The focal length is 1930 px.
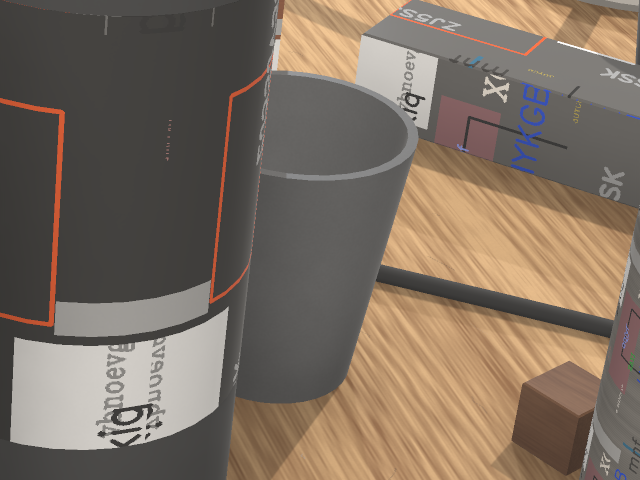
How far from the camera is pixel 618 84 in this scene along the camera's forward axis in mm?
713

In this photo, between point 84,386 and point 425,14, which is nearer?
point 84,386

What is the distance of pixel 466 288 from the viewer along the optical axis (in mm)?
629

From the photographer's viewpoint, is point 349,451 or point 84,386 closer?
point 84,386

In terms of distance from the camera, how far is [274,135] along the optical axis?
1.920ft

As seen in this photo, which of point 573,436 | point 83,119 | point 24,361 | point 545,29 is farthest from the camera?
point 545,29

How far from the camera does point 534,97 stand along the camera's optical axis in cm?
70.5

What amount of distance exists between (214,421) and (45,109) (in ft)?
0.35

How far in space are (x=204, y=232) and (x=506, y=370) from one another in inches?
6.76

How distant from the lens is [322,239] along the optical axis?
534 millimetres

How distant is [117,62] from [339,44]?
38.9 centimetres

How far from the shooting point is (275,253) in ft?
1.76

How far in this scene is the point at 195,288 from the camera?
46.3cm

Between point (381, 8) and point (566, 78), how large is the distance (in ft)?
0.50

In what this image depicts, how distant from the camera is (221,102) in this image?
0.44 metres

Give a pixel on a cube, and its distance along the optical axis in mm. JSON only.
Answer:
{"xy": [557, 416], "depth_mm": 549}

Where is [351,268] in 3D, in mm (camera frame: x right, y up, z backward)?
(9, -8, -547)

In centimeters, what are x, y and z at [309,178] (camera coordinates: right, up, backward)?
(-0.3, 1.7, -52.2)
